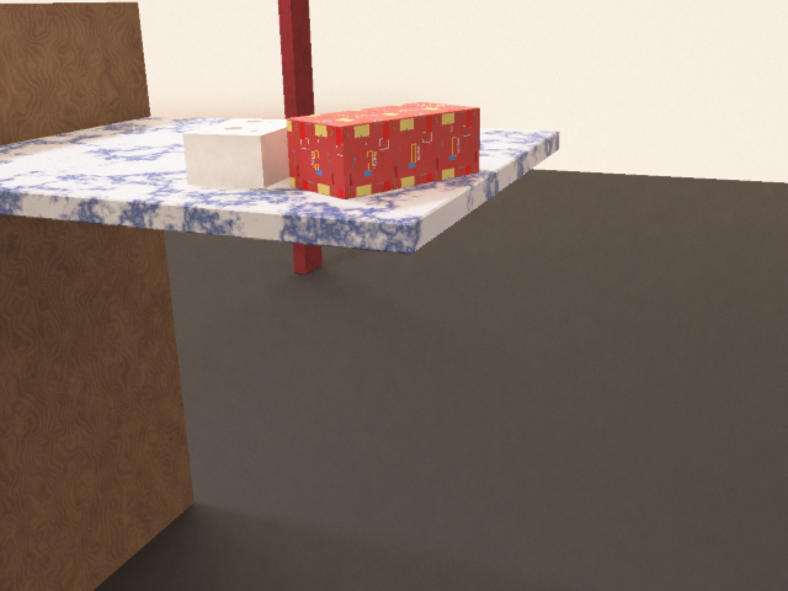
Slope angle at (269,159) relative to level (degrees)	90 deg
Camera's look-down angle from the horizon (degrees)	19 deg
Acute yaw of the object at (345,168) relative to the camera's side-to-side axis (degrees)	42 deg
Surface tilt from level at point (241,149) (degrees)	90 deg
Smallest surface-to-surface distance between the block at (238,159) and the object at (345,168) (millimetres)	25 mm
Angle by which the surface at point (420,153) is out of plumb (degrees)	0 deg
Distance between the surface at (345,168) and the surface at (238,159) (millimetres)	143 mm
